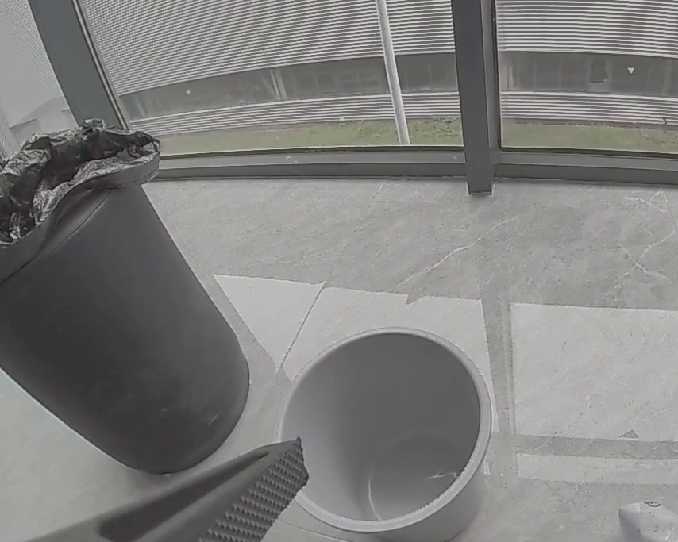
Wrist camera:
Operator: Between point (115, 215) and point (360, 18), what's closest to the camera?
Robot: point (115, 215)
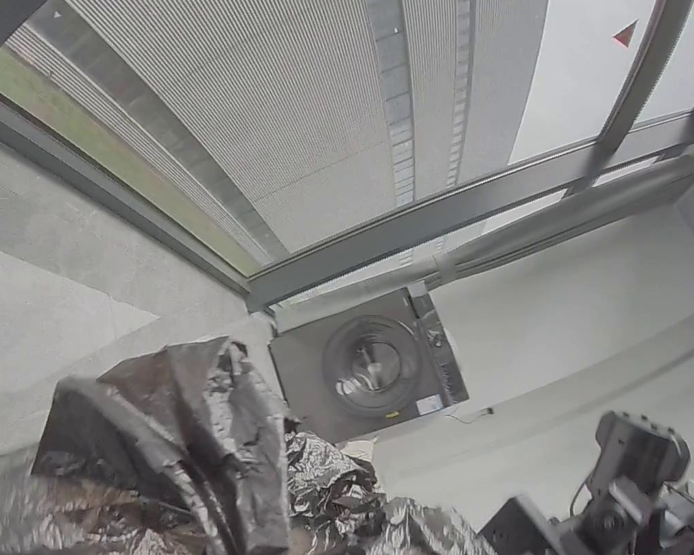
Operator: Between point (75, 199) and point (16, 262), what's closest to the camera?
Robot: point (16, 262)
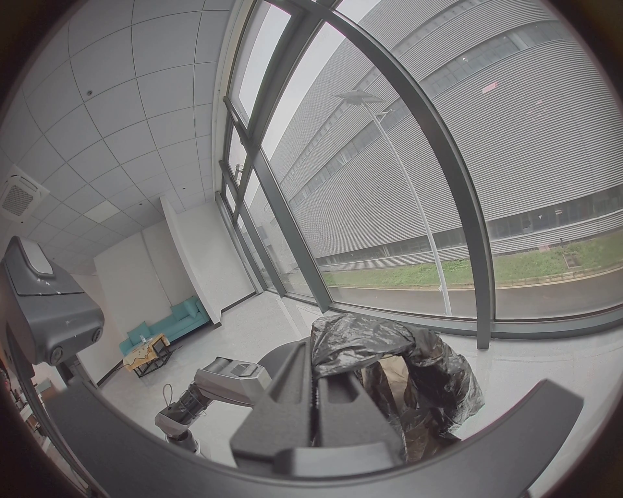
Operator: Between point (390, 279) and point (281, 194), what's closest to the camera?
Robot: point (390, 279)
